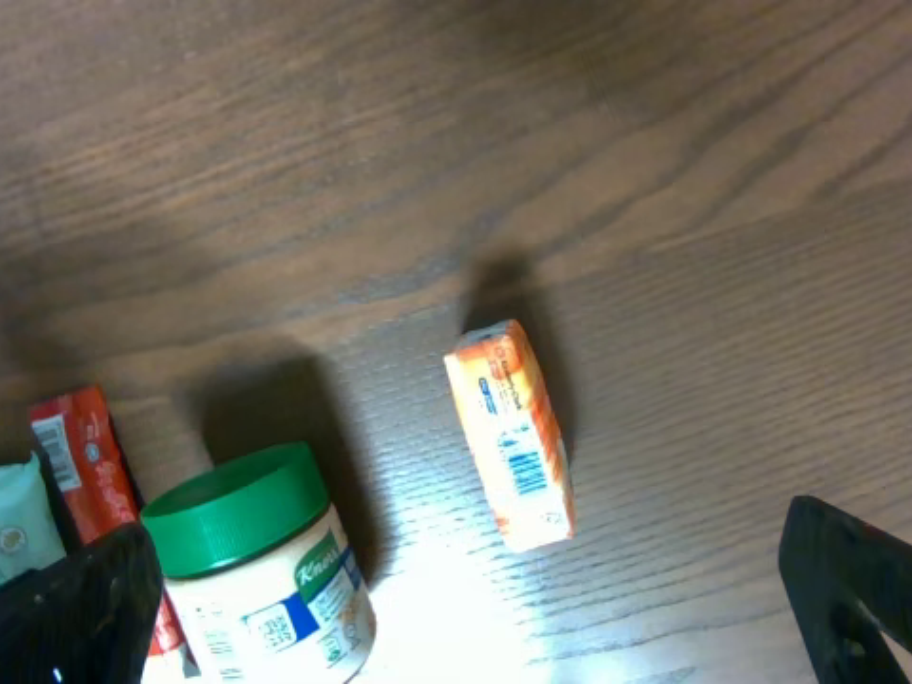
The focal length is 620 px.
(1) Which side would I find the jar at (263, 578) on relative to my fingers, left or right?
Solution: Left.
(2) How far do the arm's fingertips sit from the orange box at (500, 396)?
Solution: 0.113 m.
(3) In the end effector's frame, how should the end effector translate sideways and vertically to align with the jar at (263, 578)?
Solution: 0.065 m to the left and 0.090 m down.
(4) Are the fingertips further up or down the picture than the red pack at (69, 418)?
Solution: Down.
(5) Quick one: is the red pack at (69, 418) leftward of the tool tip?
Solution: Yes.
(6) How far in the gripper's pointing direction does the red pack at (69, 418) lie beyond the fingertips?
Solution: 0.155 m.
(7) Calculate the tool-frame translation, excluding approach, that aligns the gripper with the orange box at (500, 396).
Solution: 0.015 m to the right and 0.032 m down.
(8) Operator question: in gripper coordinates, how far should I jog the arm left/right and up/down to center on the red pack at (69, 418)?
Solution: 0.168 m to the left and 0.071 m down.
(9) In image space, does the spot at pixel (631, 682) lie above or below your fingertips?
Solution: Below.
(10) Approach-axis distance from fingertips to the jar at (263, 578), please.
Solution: 0.084 m.
